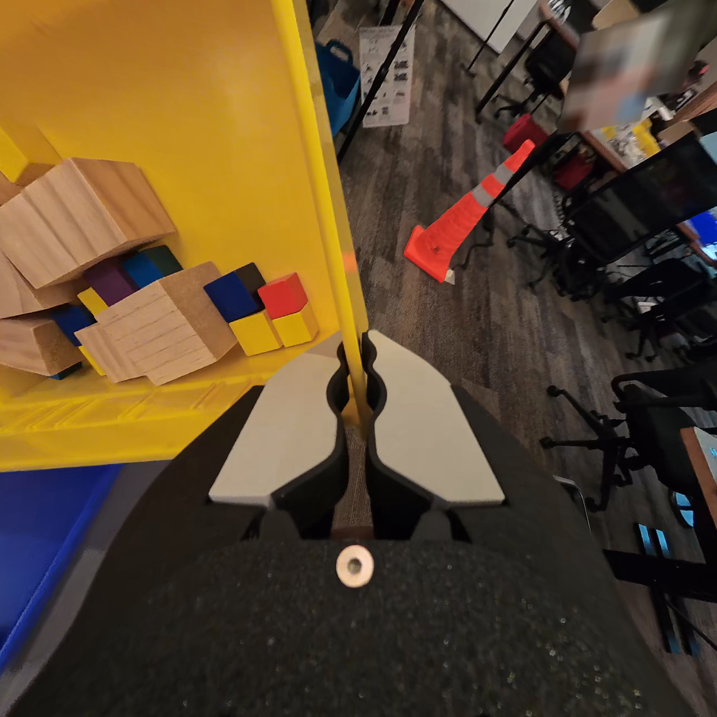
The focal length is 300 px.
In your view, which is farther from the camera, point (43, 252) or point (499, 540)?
point (43, 252)

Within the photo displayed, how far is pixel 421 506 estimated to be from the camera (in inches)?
2.56

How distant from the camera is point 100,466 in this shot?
0.889 ft

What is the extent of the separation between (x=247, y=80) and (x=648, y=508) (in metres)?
2.73

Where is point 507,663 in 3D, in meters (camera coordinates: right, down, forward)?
(0.020, 0.041, 0.040)

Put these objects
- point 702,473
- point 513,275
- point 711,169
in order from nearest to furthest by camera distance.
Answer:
1. point 702,473
2. point 711,169
3. point 513,275

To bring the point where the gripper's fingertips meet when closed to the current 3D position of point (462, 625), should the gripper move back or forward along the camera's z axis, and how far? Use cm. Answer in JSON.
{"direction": "back", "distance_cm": 10.0}

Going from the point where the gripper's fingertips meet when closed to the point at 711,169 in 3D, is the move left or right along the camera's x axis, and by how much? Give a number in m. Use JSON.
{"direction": "right", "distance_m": 1.797}

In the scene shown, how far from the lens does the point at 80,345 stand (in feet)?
0.66

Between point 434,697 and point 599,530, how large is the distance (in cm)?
216.6

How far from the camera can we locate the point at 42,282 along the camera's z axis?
16.8 centimetres

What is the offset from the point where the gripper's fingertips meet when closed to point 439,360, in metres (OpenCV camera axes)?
(0.413, 0.018, 1.391)

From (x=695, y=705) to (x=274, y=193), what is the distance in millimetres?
2639

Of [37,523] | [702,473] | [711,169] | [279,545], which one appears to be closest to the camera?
[279,545]

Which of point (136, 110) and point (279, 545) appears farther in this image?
point (136, 110)

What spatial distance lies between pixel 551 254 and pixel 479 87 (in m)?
2.95

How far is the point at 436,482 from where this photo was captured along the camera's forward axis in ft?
0.22

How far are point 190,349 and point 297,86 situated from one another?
136 millimetres

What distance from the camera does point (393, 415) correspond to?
0.08 meters

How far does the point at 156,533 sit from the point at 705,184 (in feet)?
8.53

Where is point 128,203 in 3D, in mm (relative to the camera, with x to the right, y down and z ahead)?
(-120, -81, 157)

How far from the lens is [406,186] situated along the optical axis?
204.5 centimetres

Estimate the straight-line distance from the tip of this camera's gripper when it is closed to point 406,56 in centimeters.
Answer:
217.8

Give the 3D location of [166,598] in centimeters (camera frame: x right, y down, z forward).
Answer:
(-2.9, 3.6, 4.5)

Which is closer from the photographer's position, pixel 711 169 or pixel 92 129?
pixel 92 129

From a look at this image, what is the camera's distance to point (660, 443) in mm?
1258

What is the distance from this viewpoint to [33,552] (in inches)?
9.26
